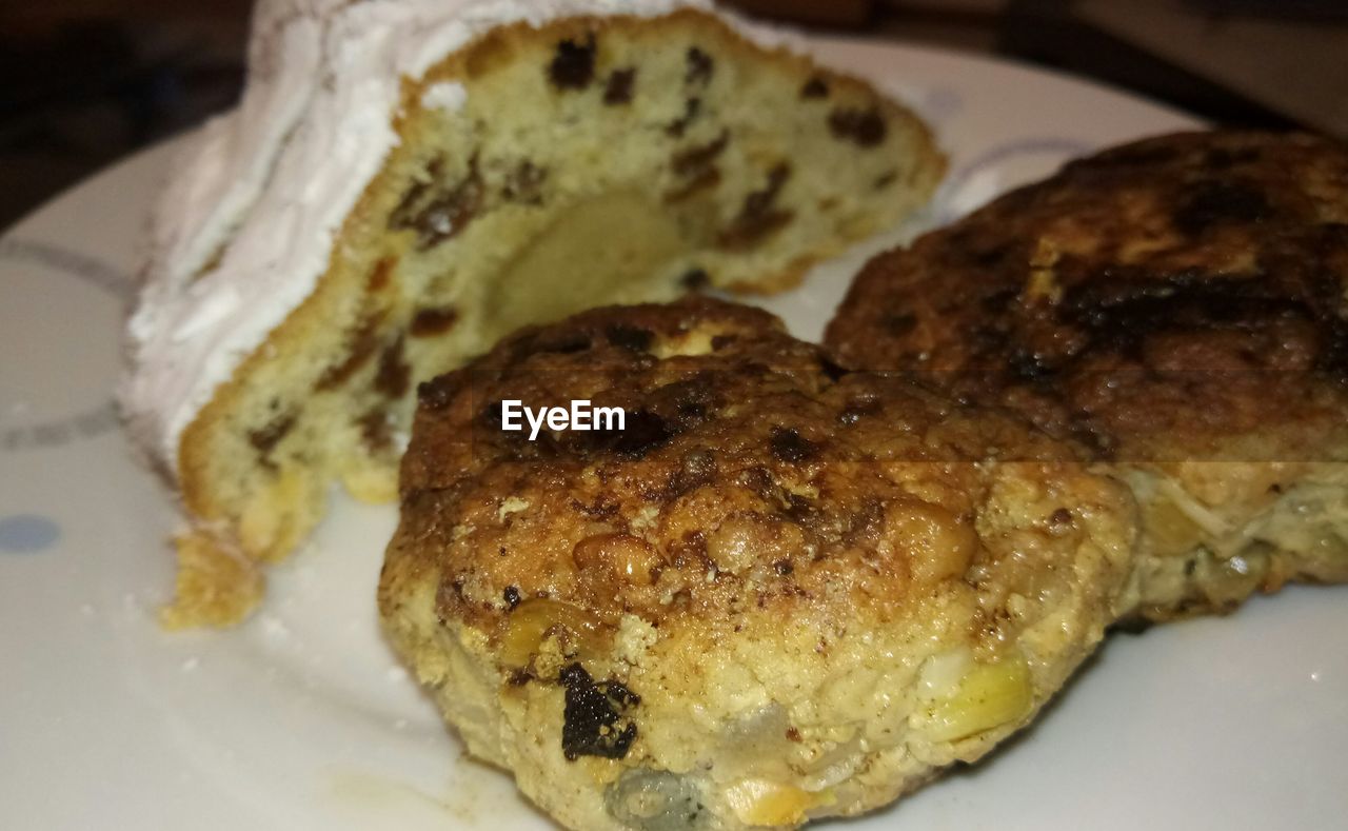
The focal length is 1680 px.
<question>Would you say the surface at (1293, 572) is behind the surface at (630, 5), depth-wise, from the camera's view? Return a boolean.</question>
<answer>false</answer>
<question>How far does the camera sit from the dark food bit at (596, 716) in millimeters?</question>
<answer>The dark food bit at (596, 716) sits about 168 mm away.</answer>
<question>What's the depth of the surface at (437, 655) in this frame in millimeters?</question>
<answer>Roughly 181 mm.</answer>
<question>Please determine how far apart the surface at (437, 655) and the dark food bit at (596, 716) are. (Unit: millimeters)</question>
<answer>Best guess: 23 mm.</answer>
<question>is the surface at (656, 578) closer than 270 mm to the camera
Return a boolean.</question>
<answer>true</answer>
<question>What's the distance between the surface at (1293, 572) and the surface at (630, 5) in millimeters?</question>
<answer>117 mm</answer>
